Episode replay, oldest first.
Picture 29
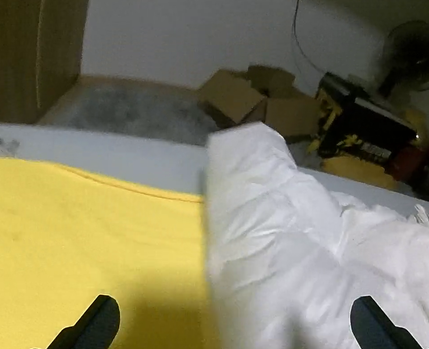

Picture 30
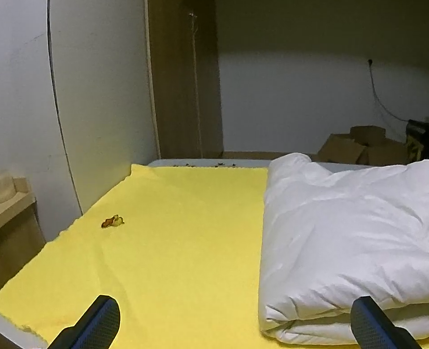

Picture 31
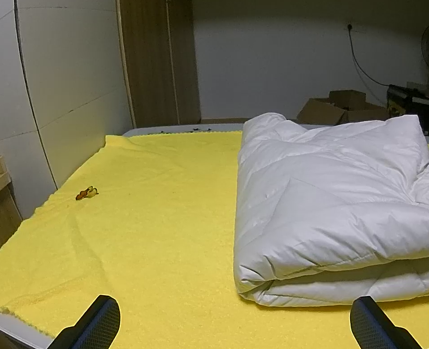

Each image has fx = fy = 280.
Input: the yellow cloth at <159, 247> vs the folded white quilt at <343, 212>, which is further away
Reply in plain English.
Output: Between the yellow cloth at <159, 247> and the folded white quilt at <343, 212>, the greater distance from the camera belongs to the yellow cloth.
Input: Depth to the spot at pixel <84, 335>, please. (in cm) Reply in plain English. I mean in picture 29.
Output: The spot at pixel <84, 335> lies at roughly 7 centimetres from the camera.
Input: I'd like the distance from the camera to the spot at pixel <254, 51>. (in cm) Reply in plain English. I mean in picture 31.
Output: The distance between the camera and the spot at pixel <254, 51> comes out to 205 centimetres.
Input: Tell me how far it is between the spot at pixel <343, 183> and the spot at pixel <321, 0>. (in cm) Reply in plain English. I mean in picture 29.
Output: The actual distance between the spot at pixel <343, 183> and the spot at pixel <321, 0> is close to 151 centimetres.
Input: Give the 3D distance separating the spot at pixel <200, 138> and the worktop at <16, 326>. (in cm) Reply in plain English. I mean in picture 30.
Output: Measured in 3D, the distance from the spot at pixel <200, 138> to the worktop at <16, 326> is 149 centimetres.
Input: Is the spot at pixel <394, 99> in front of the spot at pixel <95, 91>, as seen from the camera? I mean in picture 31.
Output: no
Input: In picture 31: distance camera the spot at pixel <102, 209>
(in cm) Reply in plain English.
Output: The spot at pixel <102, 209> lies at roughly 52 centimetres from the camera.
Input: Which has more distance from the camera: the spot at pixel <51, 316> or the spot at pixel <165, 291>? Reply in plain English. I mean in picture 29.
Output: Of the spot at pixel <165, 291> and the spot at pixel <51, 316>, the one with the larger depth is the spot at pixel <165, 291>.
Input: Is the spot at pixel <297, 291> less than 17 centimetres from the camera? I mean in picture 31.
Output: no
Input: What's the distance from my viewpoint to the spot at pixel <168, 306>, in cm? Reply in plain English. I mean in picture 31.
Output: The camera sees the spot at pixel <168, 306> at a depth of 31 centimetres.
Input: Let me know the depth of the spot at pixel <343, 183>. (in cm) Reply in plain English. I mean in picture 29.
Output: The z-distance from the camera to the spot at pixel <343, 183> is 46 centimetres.
